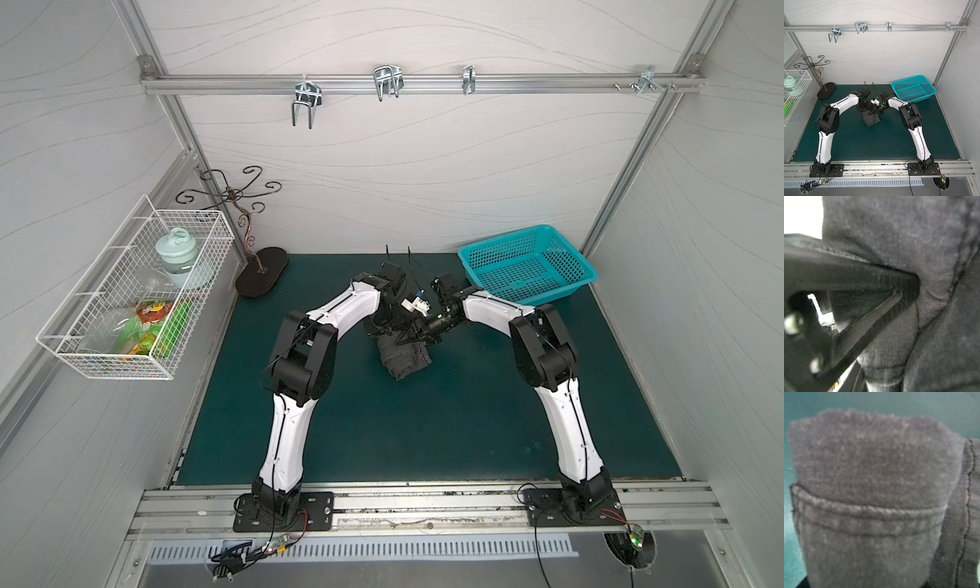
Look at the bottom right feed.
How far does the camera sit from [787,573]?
10.8 centimetres

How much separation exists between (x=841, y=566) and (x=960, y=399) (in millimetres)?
159

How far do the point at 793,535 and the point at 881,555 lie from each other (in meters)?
0.095

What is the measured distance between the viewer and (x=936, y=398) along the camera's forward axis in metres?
0.102

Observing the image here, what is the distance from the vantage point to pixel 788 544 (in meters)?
0.100

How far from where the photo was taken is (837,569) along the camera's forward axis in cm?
5.9

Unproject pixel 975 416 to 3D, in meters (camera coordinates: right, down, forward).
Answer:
(0.089, -0.067, 0.120)

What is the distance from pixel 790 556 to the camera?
10.4cm

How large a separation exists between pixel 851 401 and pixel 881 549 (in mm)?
102

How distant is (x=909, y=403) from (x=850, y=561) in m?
0.120

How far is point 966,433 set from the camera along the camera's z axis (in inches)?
4.81

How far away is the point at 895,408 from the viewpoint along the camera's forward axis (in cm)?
9.4

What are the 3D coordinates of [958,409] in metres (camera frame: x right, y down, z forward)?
(0.070, -0.071, 0.113)

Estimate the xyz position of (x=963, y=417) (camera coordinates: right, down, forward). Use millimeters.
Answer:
(76, -65, 116)

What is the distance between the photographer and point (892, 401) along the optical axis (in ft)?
0.302

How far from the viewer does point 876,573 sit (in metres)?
0.062
